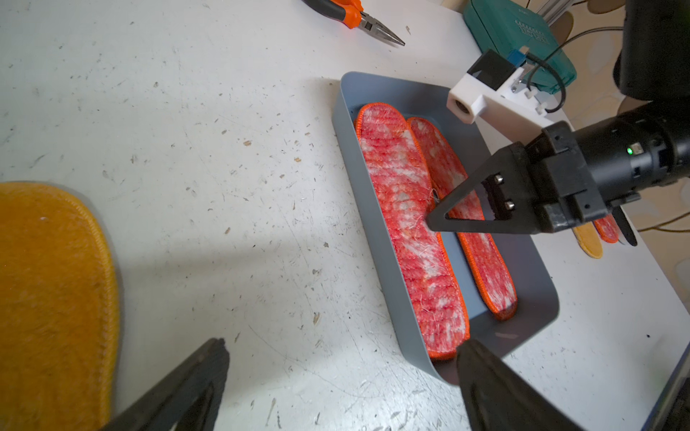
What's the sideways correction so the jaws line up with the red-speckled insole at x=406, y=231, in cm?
5.7 cm right, approximately.
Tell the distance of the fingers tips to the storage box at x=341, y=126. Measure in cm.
Roughly 19.4 cm.
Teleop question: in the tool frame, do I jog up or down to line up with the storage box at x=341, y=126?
You'd move up.
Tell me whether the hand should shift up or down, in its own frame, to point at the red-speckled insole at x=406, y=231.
It's down in the gripper's frame.
